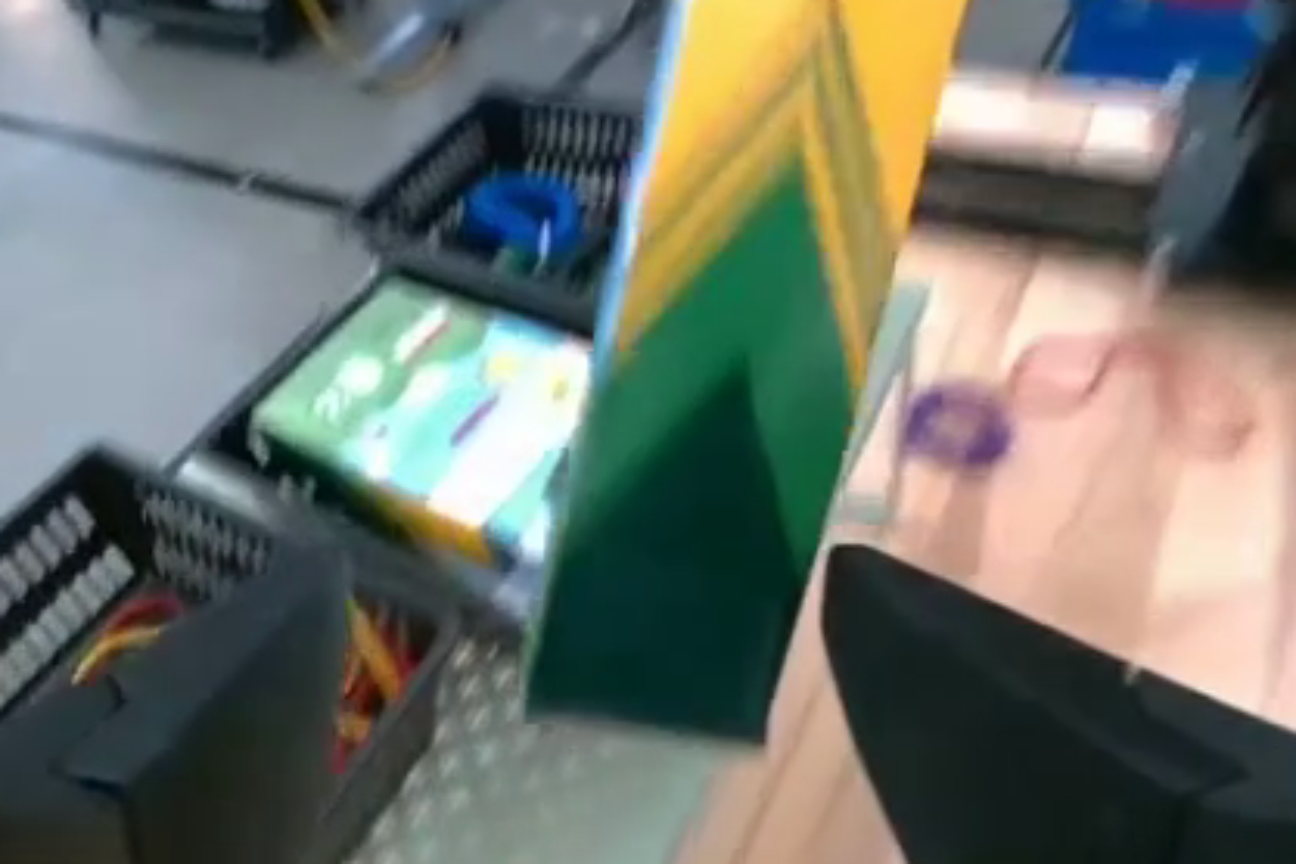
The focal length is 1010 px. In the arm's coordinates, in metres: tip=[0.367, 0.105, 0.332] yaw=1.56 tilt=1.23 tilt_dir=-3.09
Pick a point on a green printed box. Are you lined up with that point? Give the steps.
Green printed box: at (430, 430)
Going straight down, the gripper lands at: (595, 598)
Gap right in the picture ≈ -0.052 m
Gap up in the picture ≈ 0.159 m
Picture right, in the arm's axes = (cos(yaw), sin(yaw)) = (cos(1.56), sin(1.56)) = (0.011, 1.000)
Picture up, in the arm's axes = (-sin(yaw), cos(yaw)) = (-1.000, 0.011)
Move = gap right * picture right + gap up * picture up = -0.052 * (0.011, 1.000) + 0.159 * (-1.000, 0.011) = (-0.160, -0.050) m
Goal = tip + move = (0.367, 0.105) + (-0.160, -0.050) = (0.207, 0.055) m
Distance to move = sqrt((-0.160)^2 + (-0.050)^2) = 0.168 m
Lined up (within 0.02 m)? 0.168 >= 0.02, so no
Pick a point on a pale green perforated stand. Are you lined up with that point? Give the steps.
Pale green perforated stand: at (526, 818)
Going straight down, the gripper lands at: (595, 598)
Gap right in the picture ≈ -0.036 m
Gap up in the picture ≈ 0.070 m (measured in the arm's xy plane; from this camera angle, the point appears below the landing spot)
Picture right, in the arm's axes = (cos(yaw), sin(yaw)) = (cos(1.56), sin(1.56)) = (0.011, 1.000)
Picture up, in the arm's axes = (-sin(yaw), cos(yaw)) = (-1.000, 0.011)
Move = gap right * picture right + gap up * picture up = -0.036 * (0.011, 1.000) + 0.070 * (-1.000, 0.011) = (-0.070, -0.035) m
Goal = tip + move = (0.367, 0.105) + (-0.070, -0.035) = (0.297, 0.070) m
Distance to move = sqrt((-0.070)^2 + (-0.035)^2) = 0.078 m
Lined up (within 0.02 m)? 0.078 >= 0.02, so no
